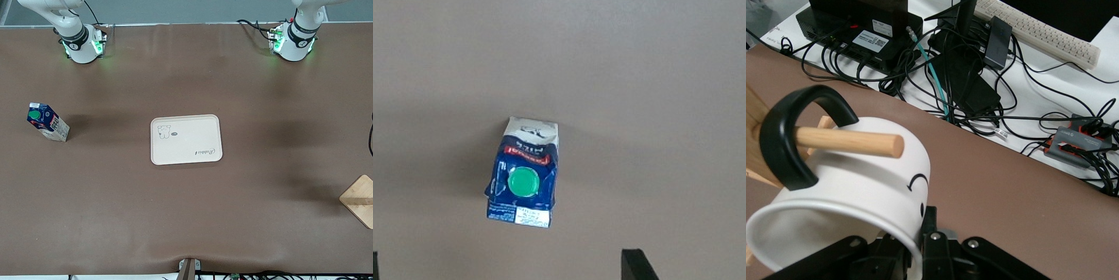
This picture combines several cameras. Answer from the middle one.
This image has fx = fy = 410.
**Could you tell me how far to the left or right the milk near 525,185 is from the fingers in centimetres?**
right: 1.1cm

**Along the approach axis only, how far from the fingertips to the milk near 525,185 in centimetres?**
~27.6cm

